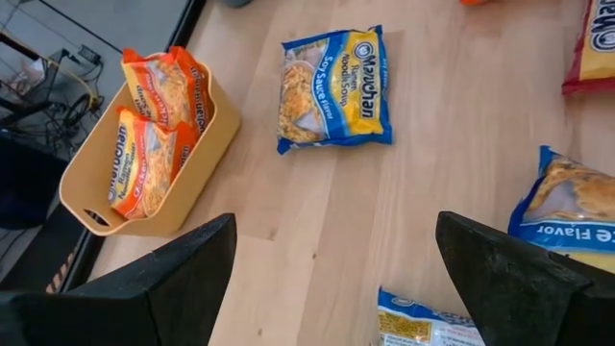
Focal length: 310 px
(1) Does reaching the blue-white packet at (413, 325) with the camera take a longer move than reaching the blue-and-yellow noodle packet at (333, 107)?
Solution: no
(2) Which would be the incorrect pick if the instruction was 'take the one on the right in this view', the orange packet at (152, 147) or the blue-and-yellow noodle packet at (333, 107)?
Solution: the orange packet
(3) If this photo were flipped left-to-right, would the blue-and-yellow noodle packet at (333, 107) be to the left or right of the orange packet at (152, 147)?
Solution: left
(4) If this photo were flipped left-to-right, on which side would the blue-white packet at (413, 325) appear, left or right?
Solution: left
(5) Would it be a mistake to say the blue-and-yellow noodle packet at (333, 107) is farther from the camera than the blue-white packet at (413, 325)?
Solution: no
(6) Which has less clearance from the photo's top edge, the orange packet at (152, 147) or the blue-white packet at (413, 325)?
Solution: the orange packet
